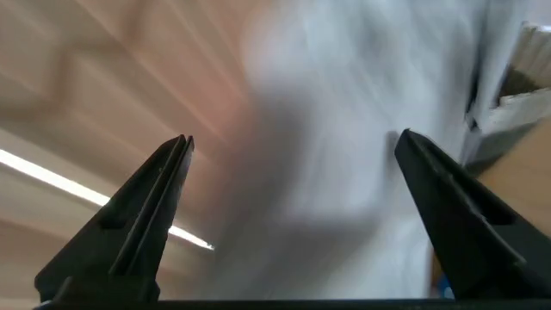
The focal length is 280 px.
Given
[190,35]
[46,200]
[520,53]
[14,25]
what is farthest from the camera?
[520,53]

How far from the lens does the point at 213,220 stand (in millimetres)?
896

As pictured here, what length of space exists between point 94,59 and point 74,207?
0.292 meters

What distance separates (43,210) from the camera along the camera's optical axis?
531 mm

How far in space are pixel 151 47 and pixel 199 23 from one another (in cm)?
12.8

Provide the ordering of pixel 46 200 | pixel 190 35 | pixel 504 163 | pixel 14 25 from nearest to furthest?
pixel 14 25 → pixel 46 200 → pixel 190 35 → pixel 504 163

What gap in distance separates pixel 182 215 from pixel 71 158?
33.7 centimetres

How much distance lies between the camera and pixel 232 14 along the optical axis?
27.64 inches

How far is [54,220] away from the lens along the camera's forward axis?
1.828 ft

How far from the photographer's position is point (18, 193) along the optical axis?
0.487 m

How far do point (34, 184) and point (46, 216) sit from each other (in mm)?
88

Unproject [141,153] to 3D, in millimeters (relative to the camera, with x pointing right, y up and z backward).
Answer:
(-314, 0, -666)

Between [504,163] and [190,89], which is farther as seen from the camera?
[504,163]

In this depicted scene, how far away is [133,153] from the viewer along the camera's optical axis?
656 mm

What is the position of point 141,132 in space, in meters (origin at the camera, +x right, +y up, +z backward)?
(-0.292, 0.047, -0.621)

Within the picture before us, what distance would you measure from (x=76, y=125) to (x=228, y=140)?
1.251 feet

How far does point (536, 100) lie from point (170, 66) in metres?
0.878

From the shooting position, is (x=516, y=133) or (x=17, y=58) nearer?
(x=17, y=58)

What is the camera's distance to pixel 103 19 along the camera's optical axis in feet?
1.723

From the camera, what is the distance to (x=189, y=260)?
0.859 meters

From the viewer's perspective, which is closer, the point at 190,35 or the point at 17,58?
the point at 17,58

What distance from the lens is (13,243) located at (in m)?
0.535

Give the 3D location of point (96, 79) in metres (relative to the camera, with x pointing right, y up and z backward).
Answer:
(-0.322, 0.134, -0.508)
